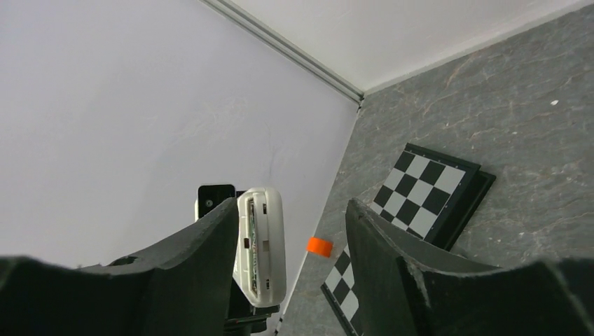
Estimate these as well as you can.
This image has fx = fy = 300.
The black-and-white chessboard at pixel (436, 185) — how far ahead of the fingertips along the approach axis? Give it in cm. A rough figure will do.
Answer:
18 centimetres.
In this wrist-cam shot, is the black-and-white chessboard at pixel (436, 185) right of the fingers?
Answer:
Yes
